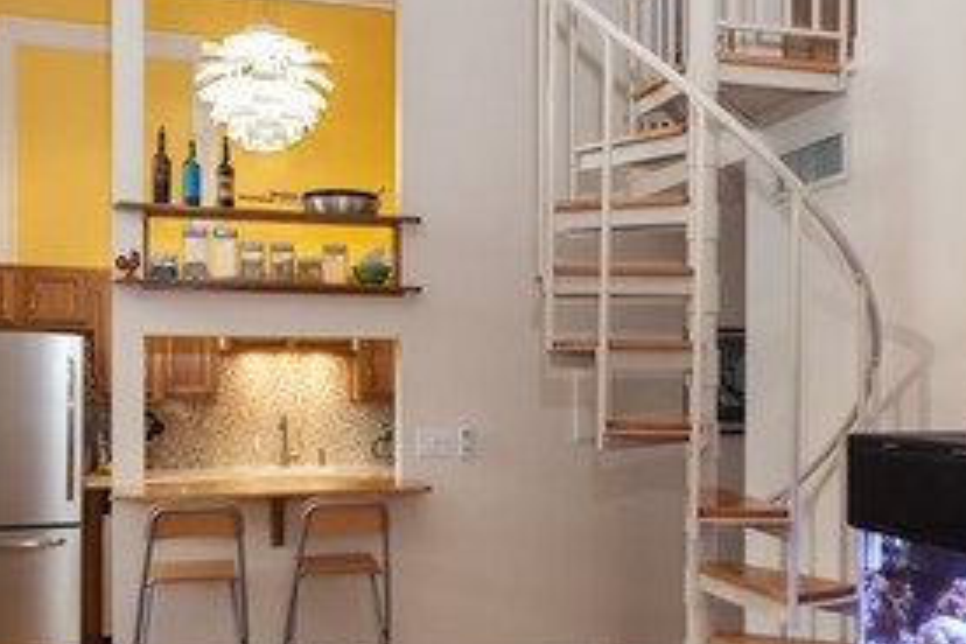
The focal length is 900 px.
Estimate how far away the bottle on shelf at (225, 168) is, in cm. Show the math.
Edge pixels: (225, 137), (226, 208)
Actual span ~ 33.0 cm
Span in the image = sqrt((226 - 225)**2 + (208 - 137)**2) = 71 px
Distance from the camera = focal length * actual span / span in the image = 900 * 33.0 / 71 = 418.3 cm
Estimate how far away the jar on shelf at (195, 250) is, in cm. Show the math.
Edge pixels: (196, 222), (194, 280)
Actual span ~ 26.6 cm
Span in the image = sqrt((196 - 194)**2 + (280 - 222)**2) = 58 px
Distance from the camera = focal length * actual span / span in the image = 900 * 26.6 / 58 = 412.8 cm
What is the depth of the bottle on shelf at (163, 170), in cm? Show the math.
Edge pixels: (162, 127), (162, 204)
Actual span ~ 34.9 cm
Span in the image = 204 - 127 = 77 px
Distance from the camera = focal length * actual span / span in the image = 900 * 34.9 / 77 = 407.9 cm
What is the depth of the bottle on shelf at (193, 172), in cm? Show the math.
Edge pixels: (192, 138), (192, 206)
Actual span ~ 31.1 cm
Span in the image = 206 - 138 = 68 px
Distance from the camera = focal length * actual span / span in the image = 900 * 31.1 / 68 = 411.6 cm
